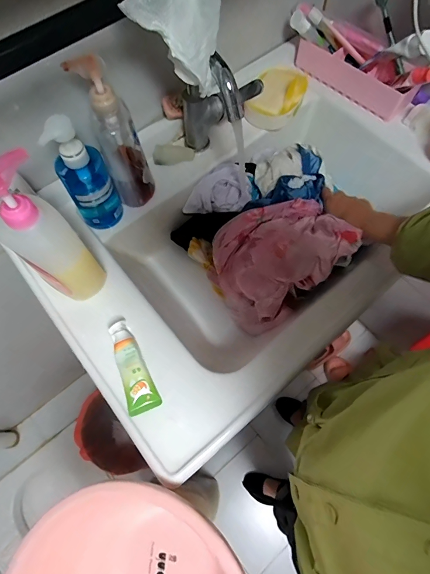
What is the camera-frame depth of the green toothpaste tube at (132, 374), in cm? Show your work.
Edges: (111, 324), (147, 411)
Real size parallel to the image plane ≈ 13.3 cm
Size in the image = sqrt((147 - 111)^2 + (411 - 324)^2) = 94 px
Focal length ≈ 340 px
Depth = focal length * real size / size in the image = 340 * 13.3 / 94 = 48.1 cm
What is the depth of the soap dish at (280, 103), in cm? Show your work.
Edges: (292, 68), (259, 128)
Real size parallel to the image plane ≈ 13.4 cm
Size in the image = sqrt((292 - 259)^2 + (128 - 68)^2) = 68 px
Depth = focal length * real size / size in the image = 340 * 13.4 / 68 = 67.0 cm
